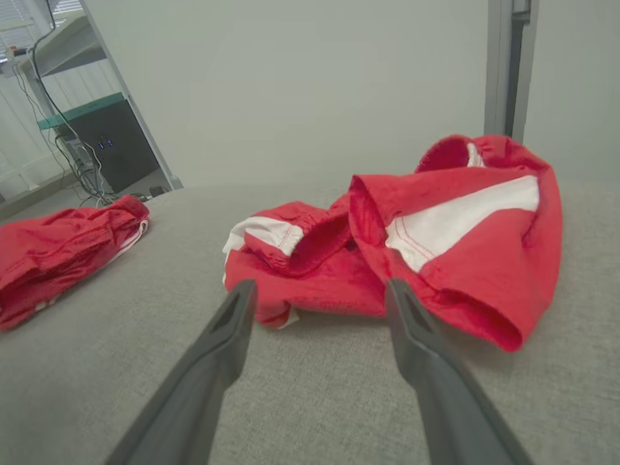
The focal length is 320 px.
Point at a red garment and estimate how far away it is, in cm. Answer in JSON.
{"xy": [452, 228], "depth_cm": 20.6}
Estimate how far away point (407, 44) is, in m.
0.547
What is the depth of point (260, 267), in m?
0.231
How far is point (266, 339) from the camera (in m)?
0.207
